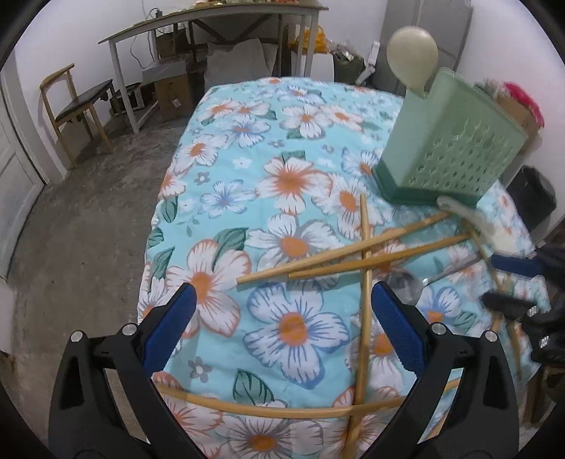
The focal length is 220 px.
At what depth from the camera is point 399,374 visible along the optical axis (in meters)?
0.11

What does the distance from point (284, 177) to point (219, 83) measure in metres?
1.44

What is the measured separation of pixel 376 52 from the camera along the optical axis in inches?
59.33

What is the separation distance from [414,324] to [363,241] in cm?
9.1

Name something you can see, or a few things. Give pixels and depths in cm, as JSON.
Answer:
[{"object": "green perforated holder", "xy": [456, 141], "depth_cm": 13.6}]

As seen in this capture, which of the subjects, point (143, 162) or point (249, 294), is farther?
point (143, 162)

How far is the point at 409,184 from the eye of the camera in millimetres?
185

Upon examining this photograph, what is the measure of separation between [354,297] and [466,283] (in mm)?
132

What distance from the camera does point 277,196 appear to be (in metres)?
0.18

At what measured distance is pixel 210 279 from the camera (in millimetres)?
132

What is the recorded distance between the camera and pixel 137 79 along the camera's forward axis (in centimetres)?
123.5

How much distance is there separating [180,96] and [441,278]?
150.5cm

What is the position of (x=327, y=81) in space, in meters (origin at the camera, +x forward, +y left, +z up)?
(1.564, -0.379, 1.257)

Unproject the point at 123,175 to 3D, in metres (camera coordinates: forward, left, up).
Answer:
(0.886, 0.844, 0.261)

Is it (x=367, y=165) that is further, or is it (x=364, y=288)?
(x=367, y=165)

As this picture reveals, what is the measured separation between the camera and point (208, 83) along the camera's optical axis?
1171mm

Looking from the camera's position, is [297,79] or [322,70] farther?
[322,70]

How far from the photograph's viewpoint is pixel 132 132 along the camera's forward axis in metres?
1.11
